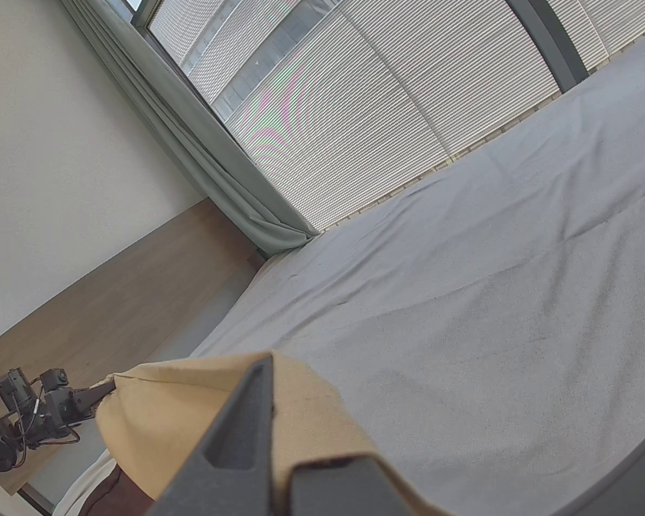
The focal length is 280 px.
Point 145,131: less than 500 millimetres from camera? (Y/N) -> N
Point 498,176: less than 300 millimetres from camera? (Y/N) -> N
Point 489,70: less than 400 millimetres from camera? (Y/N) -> N
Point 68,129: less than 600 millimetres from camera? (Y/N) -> N
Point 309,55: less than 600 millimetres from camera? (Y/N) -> N
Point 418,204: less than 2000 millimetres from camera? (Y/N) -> Y
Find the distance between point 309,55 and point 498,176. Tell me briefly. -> My estimate is 902 millimetres.
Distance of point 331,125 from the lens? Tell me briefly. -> I'd estimate 1146 millimetres.
